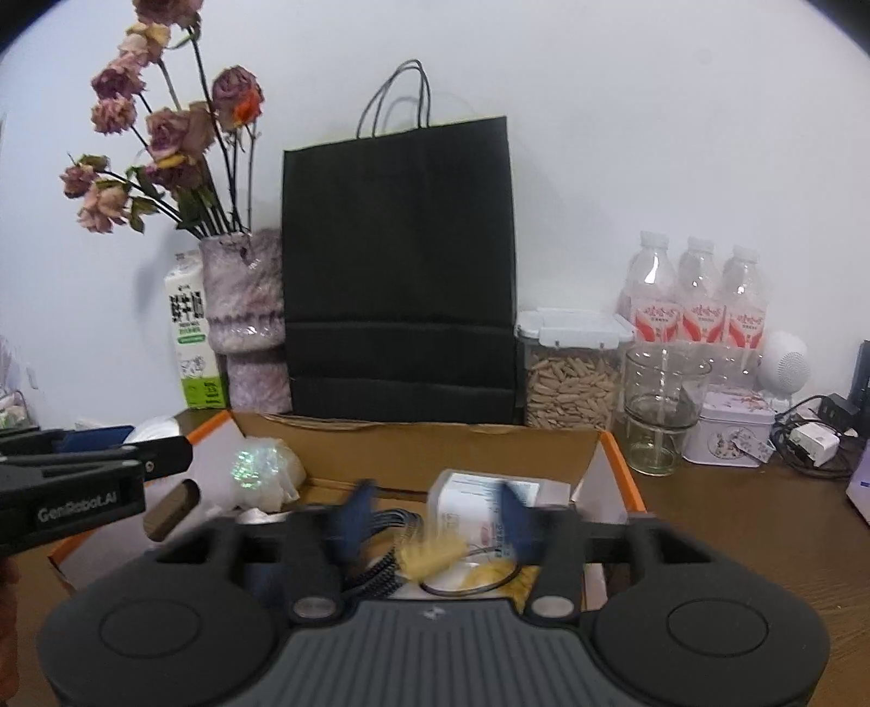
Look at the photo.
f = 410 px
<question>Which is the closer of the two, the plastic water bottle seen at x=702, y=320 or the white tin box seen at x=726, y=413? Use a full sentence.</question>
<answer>Of the plastic water bottle seen at x=702, y=320 and the white tin box seen at x=726, y=413, the shallower in depth is the white tin box.</answer>
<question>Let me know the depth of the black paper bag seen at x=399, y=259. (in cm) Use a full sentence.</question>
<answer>The distance from the camera to the black paper bag seen at x=399, y=259 is 38.6 cm.</answer>
